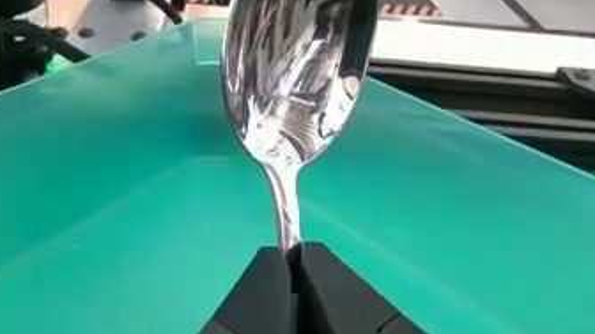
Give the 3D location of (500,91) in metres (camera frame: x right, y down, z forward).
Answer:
(0.115, -0.044, 0.349)

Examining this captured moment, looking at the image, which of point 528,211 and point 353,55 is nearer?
point 353,55

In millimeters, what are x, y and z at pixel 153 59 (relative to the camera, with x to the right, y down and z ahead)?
(-56, -42, 218)

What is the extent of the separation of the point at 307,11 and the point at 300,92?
1.7 cm

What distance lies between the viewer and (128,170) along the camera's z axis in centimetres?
23.5

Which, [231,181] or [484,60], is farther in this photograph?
[484,60]

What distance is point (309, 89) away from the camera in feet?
0.411

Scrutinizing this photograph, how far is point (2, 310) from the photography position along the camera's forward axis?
187mm

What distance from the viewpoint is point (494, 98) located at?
0.348 meters

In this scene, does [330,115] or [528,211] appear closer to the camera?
[330,115]

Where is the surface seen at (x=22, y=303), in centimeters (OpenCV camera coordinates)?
(-9.8, 4.9, 19.2)

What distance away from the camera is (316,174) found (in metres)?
0.257

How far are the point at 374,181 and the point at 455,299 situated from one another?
2.19 inches

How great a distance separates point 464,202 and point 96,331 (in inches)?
5.62

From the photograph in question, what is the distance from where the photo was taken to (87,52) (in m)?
0.293

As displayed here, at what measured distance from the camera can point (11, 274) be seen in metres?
0.199

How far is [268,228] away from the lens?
24.1cm

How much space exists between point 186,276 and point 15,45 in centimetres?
14.5

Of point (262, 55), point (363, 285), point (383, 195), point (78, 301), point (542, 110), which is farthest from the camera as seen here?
point (542, 110)

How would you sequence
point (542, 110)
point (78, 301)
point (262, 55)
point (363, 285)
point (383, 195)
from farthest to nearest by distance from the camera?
point (542, 110)
point (383, 195)
point (78, 301)
point (262, 55)
point (363, 285)

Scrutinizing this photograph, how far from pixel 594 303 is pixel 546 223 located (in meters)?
0.031

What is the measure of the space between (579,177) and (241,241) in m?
0.122

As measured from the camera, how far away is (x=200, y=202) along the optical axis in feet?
0.812
